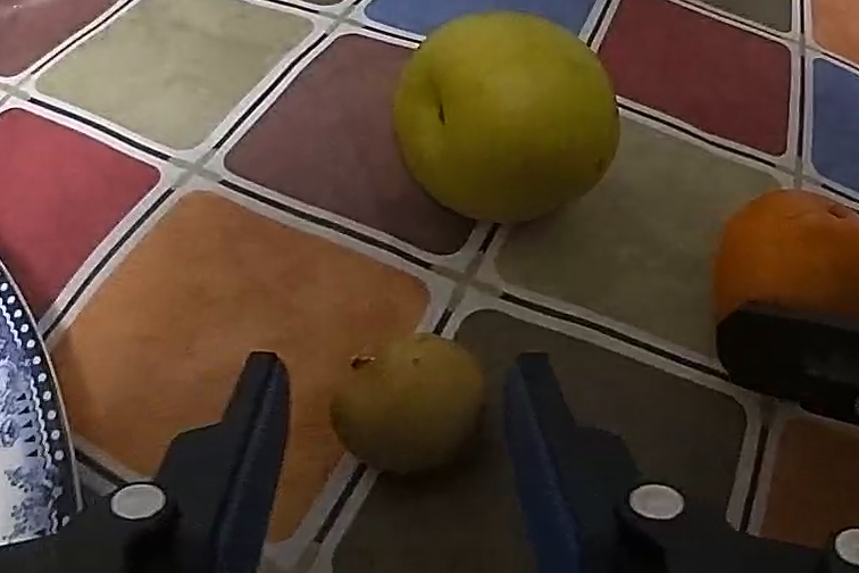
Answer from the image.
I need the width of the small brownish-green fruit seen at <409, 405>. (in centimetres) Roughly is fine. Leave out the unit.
3
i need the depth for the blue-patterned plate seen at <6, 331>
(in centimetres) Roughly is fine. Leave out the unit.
13
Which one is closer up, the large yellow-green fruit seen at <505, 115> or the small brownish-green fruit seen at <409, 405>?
small brownish-green fruit
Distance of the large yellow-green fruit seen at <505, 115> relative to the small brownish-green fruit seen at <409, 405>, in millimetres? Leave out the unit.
61
